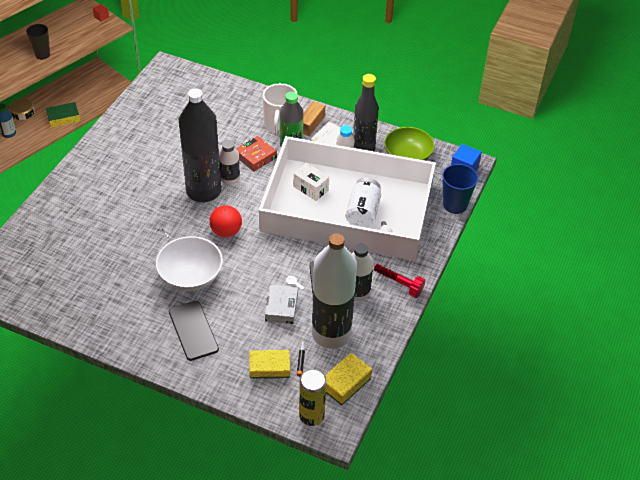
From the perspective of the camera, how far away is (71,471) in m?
2.73

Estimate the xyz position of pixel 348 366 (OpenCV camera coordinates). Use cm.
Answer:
(6.0, 26.6, 213.7)

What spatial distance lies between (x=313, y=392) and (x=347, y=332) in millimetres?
240

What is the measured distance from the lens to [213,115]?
92.07 inches

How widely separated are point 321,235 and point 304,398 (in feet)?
1.65

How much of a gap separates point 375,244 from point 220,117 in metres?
0.61

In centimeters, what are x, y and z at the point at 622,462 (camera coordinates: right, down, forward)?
(83.1, 61.1, 279.0)

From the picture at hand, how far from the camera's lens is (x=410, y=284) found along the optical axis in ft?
7.54

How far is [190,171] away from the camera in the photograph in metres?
2.42

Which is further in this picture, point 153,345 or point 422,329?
point 422,329

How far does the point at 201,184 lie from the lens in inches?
96.27

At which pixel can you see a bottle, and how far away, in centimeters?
(363, 272), 222.6 centimeters

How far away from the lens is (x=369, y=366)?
85.99 inches

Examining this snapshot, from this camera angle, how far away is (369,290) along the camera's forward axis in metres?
2.29

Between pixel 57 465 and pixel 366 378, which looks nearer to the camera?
pixel 366 378

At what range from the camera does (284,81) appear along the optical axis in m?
3.82

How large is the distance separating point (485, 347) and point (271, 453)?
2.382 feet

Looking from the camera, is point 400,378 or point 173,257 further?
point 400,378
